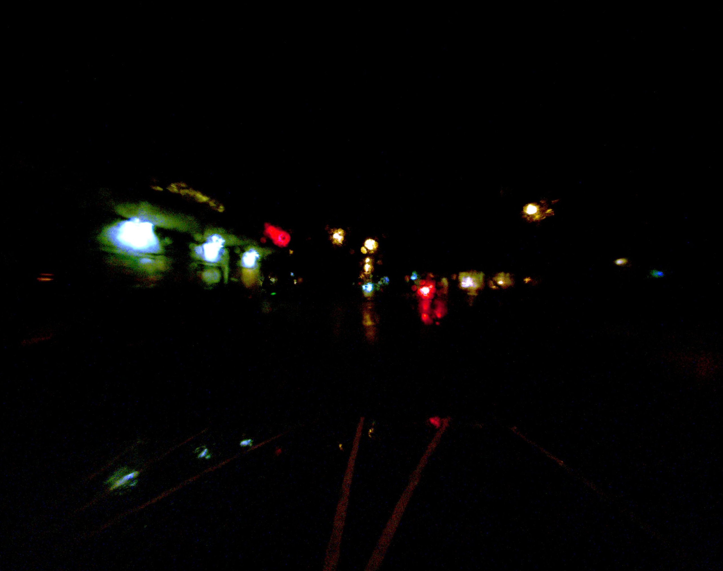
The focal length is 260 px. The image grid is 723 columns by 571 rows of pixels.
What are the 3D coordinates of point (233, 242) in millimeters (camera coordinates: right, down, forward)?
(-5934, -1969, 12051)

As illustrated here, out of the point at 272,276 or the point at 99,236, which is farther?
the point at 272,276

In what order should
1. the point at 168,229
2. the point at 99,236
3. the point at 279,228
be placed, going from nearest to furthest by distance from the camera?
the point at 99,236, the point at 168,229, the point at 279,228

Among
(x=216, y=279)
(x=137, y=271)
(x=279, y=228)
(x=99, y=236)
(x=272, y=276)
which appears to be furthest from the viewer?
(x=272, y=276)

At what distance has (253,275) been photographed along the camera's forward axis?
1664 cm

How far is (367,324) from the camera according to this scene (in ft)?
34.7

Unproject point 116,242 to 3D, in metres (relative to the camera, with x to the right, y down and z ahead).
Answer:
(-7.07, -1.23, 7.51)

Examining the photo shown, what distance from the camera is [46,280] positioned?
19.9ft

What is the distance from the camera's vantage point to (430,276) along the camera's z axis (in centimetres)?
3764

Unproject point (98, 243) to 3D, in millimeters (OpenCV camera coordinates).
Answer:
(-7109, -1123, 7051)

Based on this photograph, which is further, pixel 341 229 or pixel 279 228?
pixel 341 229

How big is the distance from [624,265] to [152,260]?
16.7 metres

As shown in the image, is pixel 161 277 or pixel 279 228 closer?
pixel 161 277

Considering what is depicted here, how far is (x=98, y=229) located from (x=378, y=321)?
936 cm

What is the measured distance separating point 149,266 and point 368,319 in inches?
327

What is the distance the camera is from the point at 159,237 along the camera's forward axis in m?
9.16

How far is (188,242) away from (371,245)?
40363mm

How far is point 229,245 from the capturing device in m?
12.7

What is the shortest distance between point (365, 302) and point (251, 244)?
11.4m

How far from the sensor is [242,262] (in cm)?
1517

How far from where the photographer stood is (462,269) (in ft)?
105

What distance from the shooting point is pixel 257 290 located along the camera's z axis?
17.3 meters

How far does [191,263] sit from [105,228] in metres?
3.57
